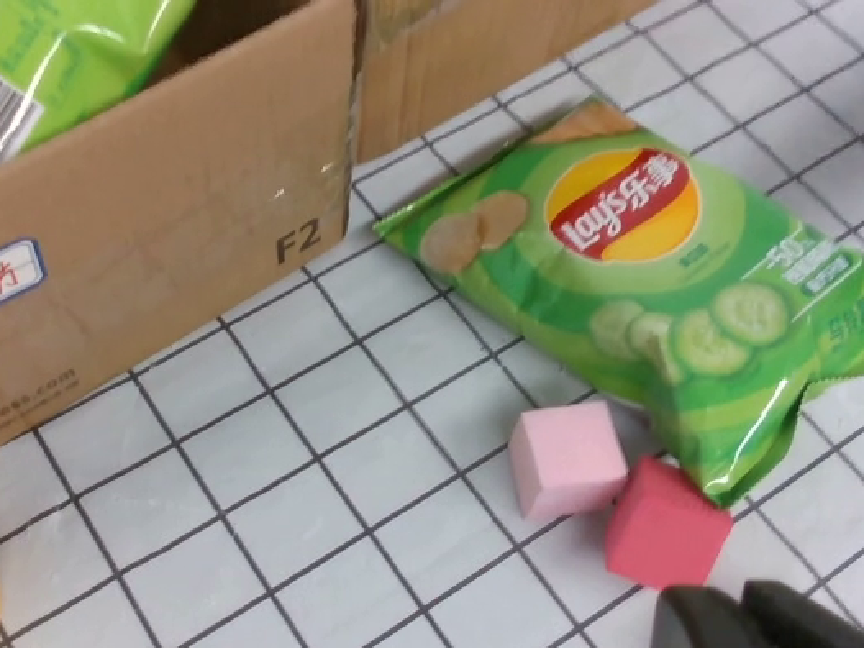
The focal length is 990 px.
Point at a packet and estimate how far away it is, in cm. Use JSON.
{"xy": [671, 286], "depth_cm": 40.5}
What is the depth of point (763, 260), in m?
0.41
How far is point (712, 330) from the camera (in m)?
0.39
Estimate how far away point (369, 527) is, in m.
0.42
